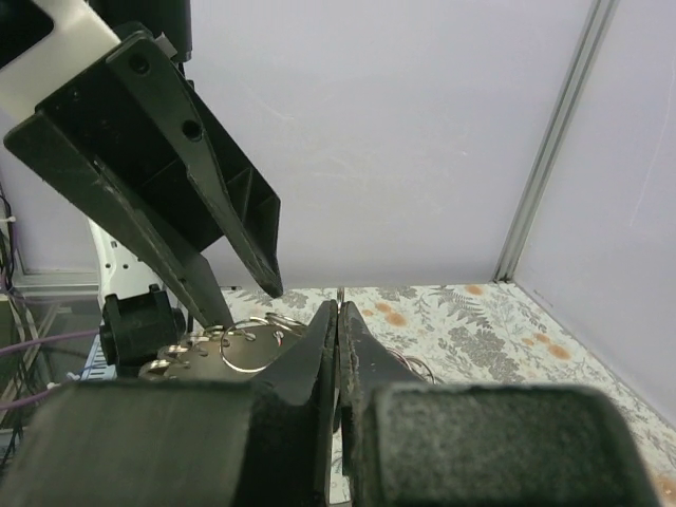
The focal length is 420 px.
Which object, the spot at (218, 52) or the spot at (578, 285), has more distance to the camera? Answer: My answer is the spot at (578, 285).
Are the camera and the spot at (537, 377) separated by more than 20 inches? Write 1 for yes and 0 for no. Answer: 1
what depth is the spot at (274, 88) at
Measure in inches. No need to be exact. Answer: About 27 inches from the camera.
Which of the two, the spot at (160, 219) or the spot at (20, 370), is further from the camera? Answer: I think the spot at (20, 370).
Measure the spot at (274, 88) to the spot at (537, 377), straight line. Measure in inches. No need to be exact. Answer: Just about 26 inches.
